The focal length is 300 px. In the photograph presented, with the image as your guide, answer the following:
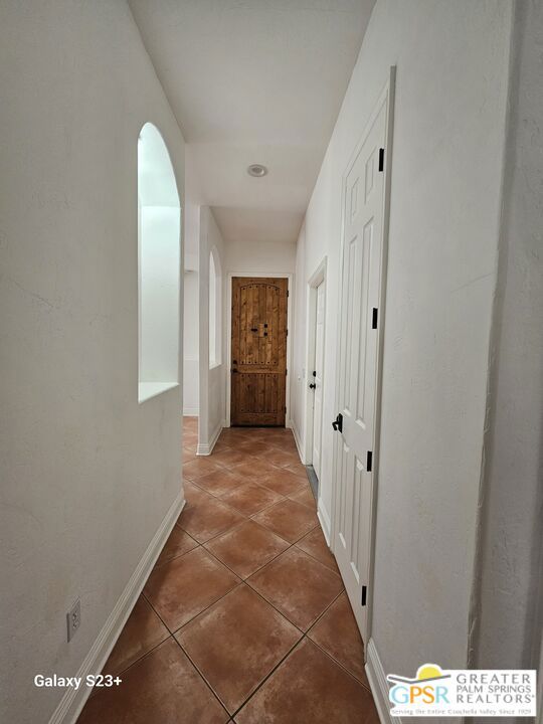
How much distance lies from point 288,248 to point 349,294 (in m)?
3.42

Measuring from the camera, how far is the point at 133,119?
5.06 ft

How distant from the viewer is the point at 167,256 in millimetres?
2287

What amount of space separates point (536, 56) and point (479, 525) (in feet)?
2.97

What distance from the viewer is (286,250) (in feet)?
15.7

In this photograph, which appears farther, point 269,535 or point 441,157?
point 269,535

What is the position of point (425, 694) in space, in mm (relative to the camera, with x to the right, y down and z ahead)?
(413, 890, 812)

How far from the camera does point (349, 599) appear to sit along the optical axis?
62.5 inches

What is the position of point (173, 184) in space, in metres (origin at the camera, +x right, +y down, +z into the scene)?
(-0.71, -1.28, 2.19)

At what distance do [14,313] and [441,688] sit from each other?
1469mm

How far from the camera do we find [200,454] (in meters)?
3.68

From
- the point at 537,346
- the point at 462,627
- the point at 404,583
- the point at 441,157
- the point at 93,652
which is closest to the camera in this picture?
the point at 537,346

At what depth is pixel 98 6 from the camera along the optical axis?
120 cm

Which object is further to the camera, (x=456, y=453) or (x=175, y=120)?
(x=175, y=120)

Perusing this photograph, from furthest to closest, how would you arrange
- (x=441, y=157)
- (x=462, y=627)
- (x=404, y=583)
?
(x=404, y=583)
(x=441, y=157)
(x=462, y=627)

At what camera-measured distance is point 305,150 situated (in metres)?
2.52

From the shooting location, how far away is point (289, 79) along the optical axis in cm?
184

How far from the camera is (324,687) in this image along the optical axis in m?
1.18

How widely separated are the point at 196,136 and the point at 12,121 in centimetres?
196

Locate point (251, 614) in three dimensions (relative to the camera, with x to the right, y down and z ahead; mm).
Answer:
(-97, 1248, 1496)

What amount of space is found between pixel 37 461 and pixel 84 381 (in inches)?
13.2

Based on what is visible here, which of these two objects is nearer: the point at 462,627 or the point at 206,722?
the point at 462,627

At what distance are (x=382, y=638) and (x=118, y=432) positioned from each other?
138cm
